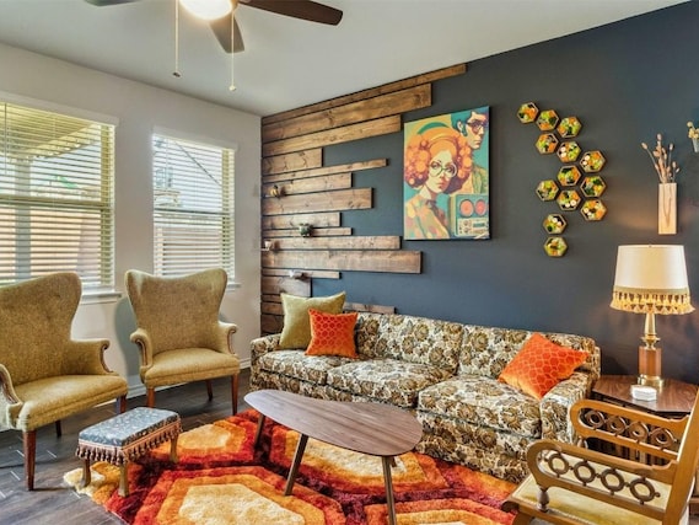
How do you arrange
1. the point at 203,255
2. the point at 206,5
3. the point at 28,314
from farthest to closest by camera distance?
the point at 203,255, the point at 28,314, the point at 206,5

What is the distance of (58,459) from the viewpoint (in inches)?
111

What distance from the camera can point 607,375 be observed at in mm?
2955

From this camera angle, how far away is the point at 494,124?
11.4 feet

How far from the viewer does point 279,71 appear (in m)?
3.79

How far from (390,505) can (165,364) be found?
2.11 metres

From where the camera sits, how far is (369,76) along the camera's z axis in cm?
390

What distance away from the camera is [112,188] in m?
3.90

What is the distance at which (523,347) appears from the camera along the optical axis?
2.98 metres

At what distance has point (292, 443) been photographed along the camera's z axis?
301cm

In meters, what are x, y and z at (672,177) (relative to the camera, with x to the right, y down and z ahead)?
(2.00, -0.52, 2.74)

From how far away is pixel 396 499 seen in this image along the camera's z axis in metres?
2.33

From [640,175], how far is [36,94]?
4.40m

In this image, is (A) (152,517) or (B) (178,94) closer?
(A) (152,517)

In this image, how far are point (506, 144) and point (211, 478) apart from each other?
3.06m

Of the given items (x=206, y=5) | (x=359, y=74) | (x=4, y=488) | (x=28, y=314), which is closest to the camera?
(x=206, y=5)

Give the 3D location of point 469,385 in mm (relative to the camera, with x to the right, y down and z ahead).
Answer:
(777, 793, 2864)

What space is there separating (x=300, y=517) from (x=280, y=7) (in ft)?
8.48

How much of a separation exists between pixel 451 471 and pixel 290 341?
179 cm

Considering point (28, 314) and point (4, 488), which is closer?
point (4, 488)

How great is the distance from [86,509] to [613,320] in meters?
3.32

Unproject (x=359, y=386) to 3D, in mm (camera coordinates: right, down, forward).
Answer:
(70, 875, 3134)

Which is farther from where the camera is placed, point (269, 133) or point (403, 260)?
point (269, 133)
